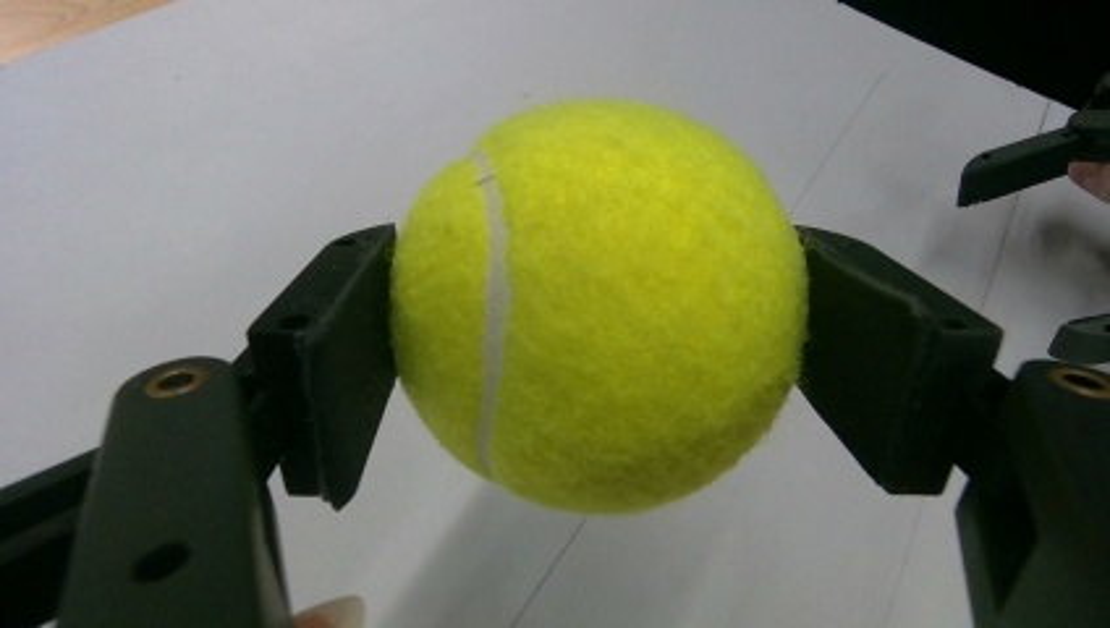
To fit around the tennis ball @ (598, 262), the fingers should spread 7 centimetres.
